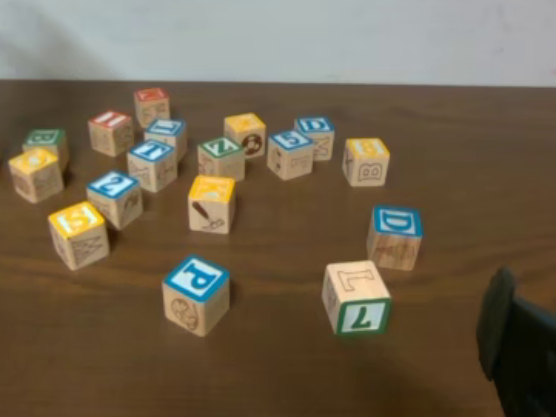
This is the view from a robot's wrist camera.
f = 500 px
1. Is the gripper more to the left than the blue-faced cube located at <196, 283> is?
nope
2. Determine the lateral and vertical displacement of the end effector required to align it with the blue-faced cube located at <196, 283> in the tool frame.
1.7 centimetres to the left; 11.0 centimetres down
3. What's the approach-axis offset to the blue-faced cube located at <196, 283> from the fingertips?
about 16.2 centimetres
